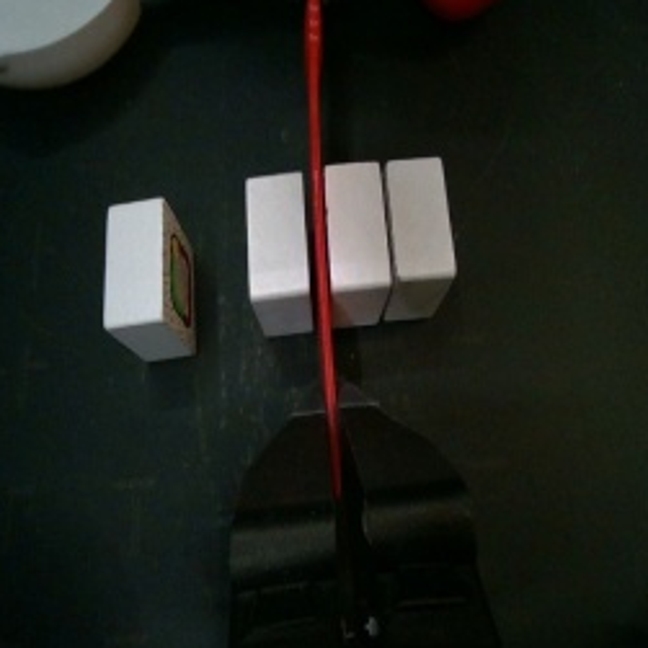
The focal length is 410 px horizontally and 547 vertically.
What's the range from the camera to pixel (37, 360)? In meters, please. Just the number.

0.164

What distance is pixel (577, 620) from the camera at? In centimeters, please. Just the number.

13.8

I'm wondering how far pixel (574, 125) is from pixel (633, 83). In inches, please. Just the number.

1.4

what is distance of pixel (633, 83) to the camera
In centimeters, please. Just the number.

18.7

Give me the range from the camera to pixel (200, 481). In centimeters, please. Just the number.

15.1

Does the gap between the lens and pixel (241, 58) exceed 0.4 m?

No

